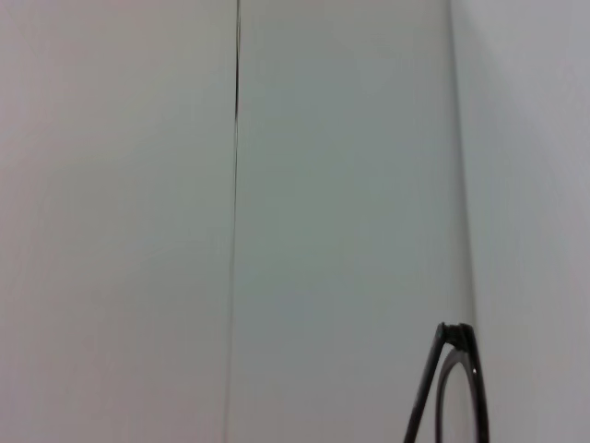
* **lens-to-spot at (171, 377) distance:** 59.6cm
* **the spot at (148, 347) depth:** 59.8cm
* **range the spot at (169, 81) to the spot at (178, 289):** 24.4cm
